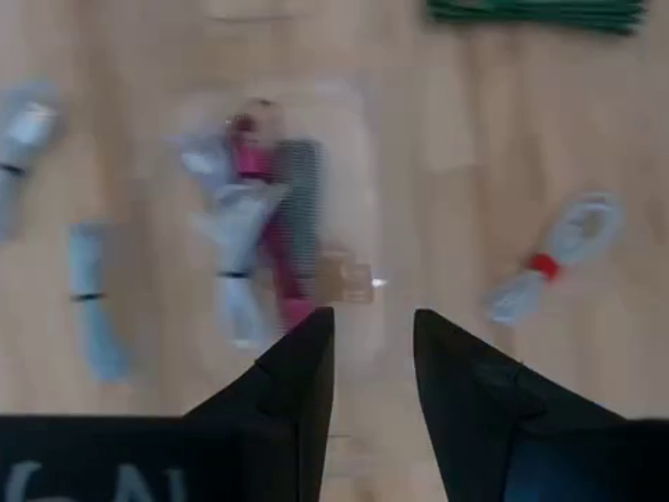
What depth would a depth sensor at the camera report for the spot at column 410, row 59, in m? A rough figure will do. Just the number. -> 0.34
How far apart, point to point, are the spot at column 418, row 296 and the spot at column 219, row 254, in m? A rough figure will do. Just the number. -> 0.15
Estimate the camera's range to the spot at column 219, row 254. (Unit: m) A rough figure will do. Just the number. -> 0.32
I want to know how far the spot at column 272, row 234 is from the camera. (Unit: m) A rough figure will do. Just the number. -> 0.31
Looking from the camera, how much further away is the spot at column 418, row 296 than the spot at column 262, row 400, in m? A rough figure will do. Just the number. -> 0.28
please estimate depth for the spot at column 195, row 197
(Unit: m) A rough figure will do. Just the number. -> 0.32
